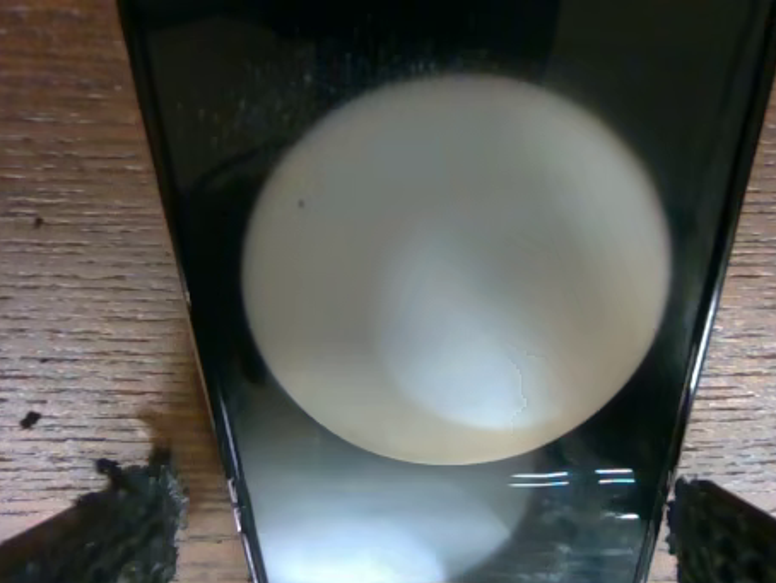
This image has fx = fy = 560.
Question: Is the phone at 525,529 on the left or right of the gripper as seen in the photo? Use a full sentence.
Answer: To grasp the phone at 525,529, the jaws have to slide right.

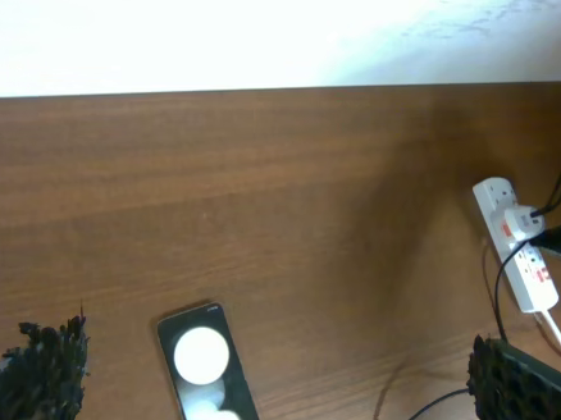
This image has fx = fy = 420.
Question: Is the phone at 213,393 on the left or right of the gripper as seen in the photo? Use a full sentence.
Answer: To grasp the phone at 213,393, the jaws have to slide left.

